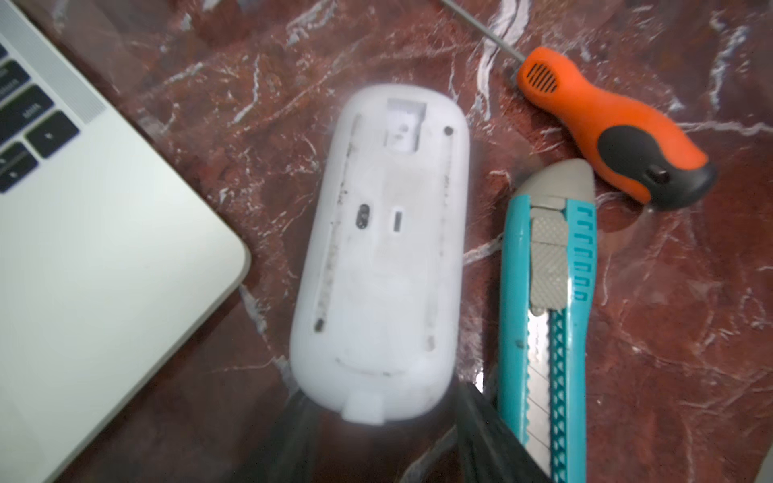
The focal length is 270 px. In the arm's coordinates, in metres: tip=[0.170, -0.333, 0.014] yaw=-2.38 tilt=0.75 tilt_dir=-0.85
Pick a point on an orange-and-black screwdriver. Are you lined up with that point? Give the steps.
Orange-and-black screwdriver: pixel (634, 146)
Going straight down, the gripper lands at: (386, 392)
Gap right in the image ≈ 0.094 m
Gap up in the image ≈ 0.081 m
Image right, in the arm's axes = (cos(yaw), sin(yaw)) = (cos(-2.38), sin(-2.38)) = (-0.724, -0.690)
Image up, in the arm's axes = (-sin(yaw), cos(yaw)) = (0.690, -0.724)
Move = gap right · image right + gap up · image up = 0.094 · (-0.724, -0.690) + 0.081 · (0.690, -0.724) = (-0.012, -0.124) m
New position = tip + move = (0.170, -0.333) + (-0.012, -0.124) = (0.158, -0.457) m
Length of the move = √((-0.012)² + (-0.124)²) = 0.125 m
Lined up (within 0.02 m)? 0.125 ≥ 0.02, so no
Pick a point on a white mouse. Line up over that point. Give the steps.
White mouse: pixel (379, 294)
Going straight down, the gripper lands at: (386, 392)
Gap right in the image ≈ -0.002 m
Gap up in the image ≈ 0.030 m
Image right, in the arm's axes = (cos(yaw), sin(yaw)) = (cos(-2.38), sin(-2.38)) = (-0.724, -0.690)
Image up, in the arm's axes = (-sin(yaw), cos(yaw)) = (0.690, -0.724)
Move = gap right · image right + gap up · image up = -0.002 · (-0.724, -0.690) + 0.030 · (0.690, -0.724) = (0.022, -0.020) m
New position = tip + move = (0.170, -0.333) + (0.022, -0.020) = (0.192, -0.353) m
Length of the move = √(0.022² + (-0.020)²) = 0.030 m
Lined up already (within 0.02 m)? 0.030 ≥ 0.02, so no
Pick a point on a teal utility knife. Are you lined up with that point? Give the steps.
Teal utility knife: pixel (548, 248)
Going straight down, the gripper lands at: (386, 392)
Gap right in the image ≈ 0.059 m
Gap up in the image ≈ 0.046 m
Image right, in the arm's axes = (cos(yaw), sin(yaw)) = (cos(-2.38), sin(-2.38)) = (-0.724, -0.690)
Image up, in the arm's axes = (-sin(yaw), cos(yaw)) = (0.690, -0.724)
Move = gap right · image right + gap up · image up = 0.059 · (-0.724, -0.690) + 0.046 · (0.690, -0.724) = (-0.011, -0.074) m
New position = tip + move = (0.170, -0.333) + (-0.011, -0.074) = (0.159, -0.407) m
Length of the move = √((-0.011)² + (-0.074)²) = 0.075 m
Lined up (within 0.02 m)? 0.075 ≥ 0.02, so no
